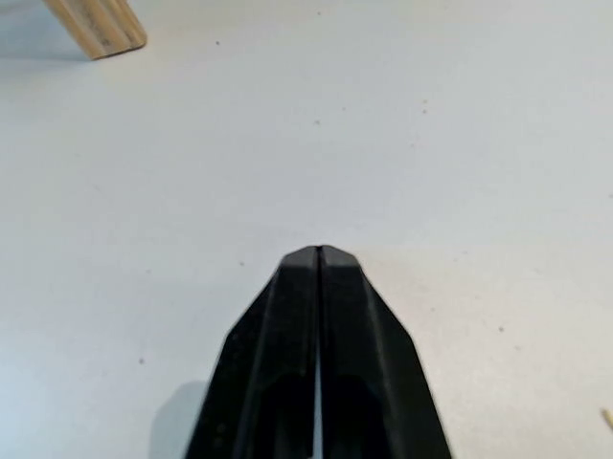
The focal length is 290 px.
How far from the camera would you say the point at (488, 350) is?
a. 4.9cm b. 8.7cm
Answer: b
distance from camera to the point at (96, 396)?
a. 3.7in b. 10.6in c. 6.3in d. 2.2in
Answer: a
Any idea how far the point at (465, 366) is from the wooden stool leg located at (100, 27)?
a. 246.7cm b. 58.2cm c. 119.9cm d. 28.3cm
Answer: d
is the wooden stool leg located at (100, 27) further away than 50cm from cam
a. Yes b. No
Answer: b
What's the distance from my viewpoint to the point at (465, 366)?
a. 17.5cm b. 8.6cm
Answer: b
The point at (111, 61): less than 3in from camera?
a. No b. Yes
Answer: a
